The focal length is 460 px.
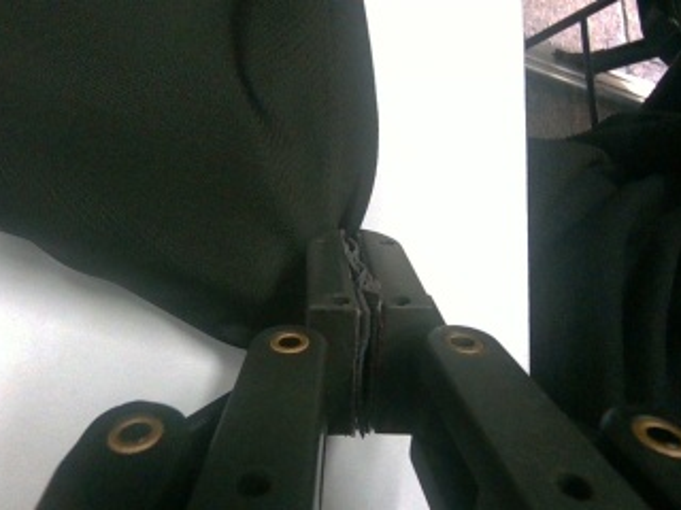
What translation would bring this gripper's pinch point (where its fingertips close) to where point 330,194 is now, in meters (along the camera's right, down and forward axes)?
(-0.004, -0.024, 0.008)

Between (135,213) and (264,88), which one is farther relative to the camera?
(264,88)

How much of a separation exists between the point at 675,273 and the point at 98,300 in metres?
0.19

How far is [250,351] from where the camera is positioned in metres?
0.07

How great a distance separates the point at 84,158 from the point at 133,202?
14 mm

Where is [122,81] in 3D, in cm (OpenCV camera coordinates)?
(-5.4, -4.3, 11.0)

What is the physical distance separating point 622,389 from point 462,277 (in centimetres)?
7.7

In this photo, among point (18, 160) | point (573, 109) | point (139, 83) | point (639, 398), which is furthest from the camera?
point (573, 109)

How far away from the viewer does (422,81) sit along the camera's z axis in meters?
0.15

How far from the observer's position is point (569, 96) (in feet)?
3.46

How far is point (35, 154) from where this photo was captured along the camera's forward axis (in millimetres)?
92

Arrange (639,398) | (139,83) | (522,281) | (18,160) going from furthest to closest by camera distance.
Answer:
(639,398), (522,281), (139,83), (18,160)

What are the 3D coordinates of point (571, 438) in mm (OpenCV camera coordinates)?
(27, 22, 56)

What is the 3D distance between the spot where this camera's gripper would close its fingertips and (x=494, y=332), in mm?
43

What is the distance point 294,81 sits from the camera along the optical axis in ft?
0.42

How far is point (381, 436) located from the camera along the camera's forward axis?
90 mm

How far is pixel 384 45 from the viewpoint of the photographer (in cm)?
15.7

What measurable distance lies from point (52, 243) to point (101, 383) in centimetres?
3.1

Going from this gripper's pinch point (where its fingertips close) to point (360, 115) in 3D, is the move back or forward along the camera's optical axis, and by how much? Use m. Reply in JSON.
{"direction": "forward", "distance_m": 0.022}

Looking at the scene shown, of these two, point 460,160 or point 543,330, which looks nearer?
point 460,160

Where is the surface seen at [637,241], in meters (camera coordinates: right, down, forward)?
(0.115, -0.005, 0.188)

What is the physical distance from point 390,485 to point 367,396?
0.097ft

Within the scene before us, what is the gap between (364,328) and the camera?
0.274 feet

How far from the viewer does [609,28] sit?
3.485 ft

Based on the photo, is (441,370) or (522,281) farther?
(522,281)

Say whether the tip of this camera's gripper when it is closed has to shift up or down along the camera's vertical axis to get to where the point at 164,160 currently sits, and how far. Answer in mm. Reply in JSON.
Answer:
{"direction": "up", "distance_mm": 30}
